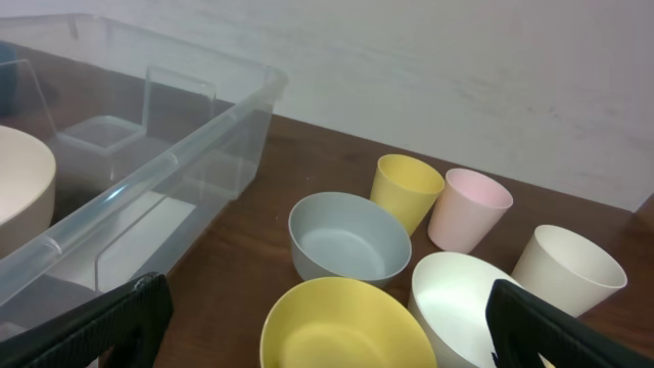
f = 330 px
> If the gripper moves right in the camera's view, relative to the yellow cup at pixel (393, 197) is it heading toward it or away from it?
(1) away from it (2) toward it
2
> To measure how far the yellow cup at pixel (393, 197) is from the gripper, holding the tape's zero end at the yellow cup at pixel (393, 197), which way would the tape run as seen from the camera, right or left?
(1) left (2) right
1
